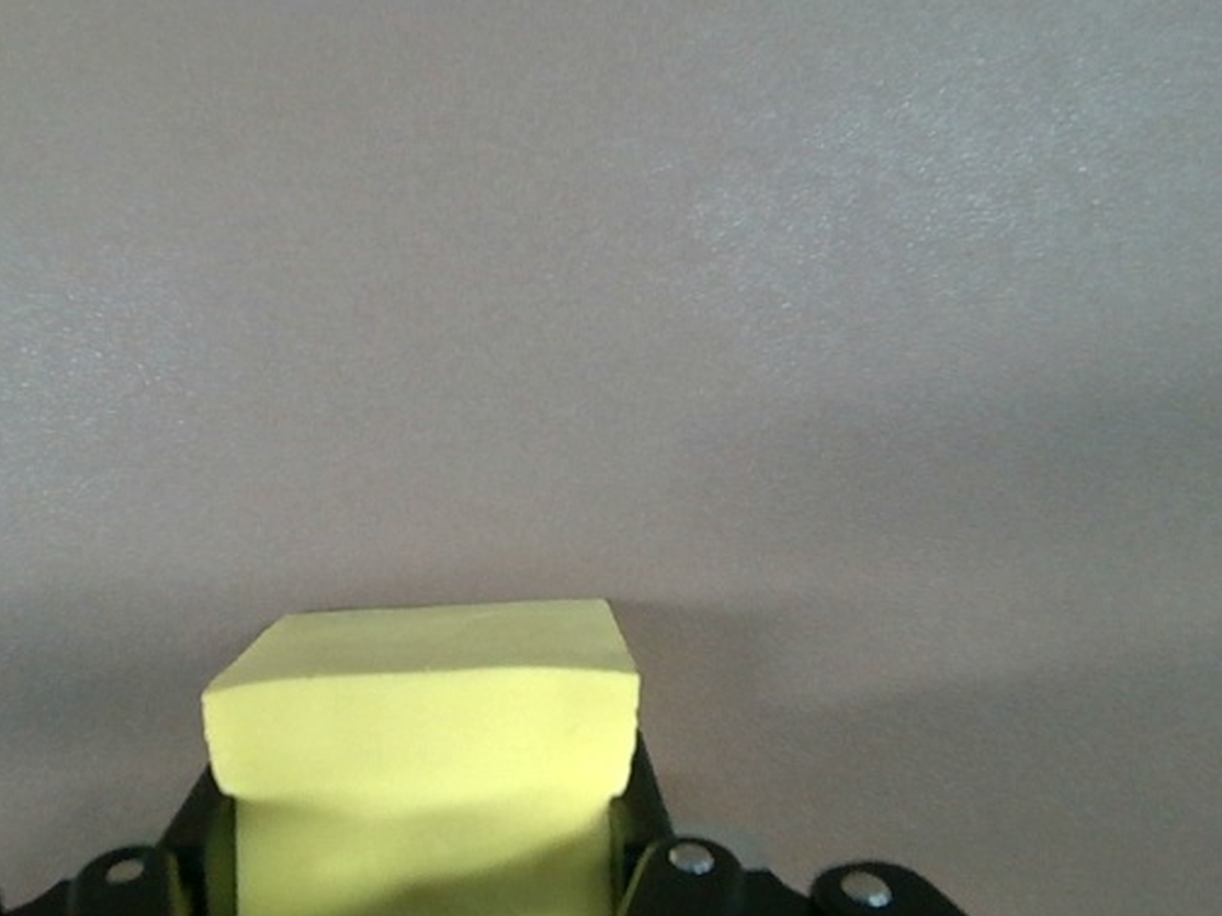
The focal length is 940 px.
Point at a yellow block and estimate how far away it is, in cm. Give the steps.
Location: (423, 761)
Edge pixels: (239, 812), (608, 800)
Apparent span = sqrt((608 - 239)^2 + (812 - 800)^2) = 369 px
Real span ≈ 5.2 cm
Distance = focal length * real span / apparent span = 940 * 5.2 / 369 = 13.2 cm
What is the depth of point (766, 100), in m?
0.184
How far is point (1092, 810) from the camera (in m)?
0.183
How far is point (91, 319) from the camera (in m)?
0.193
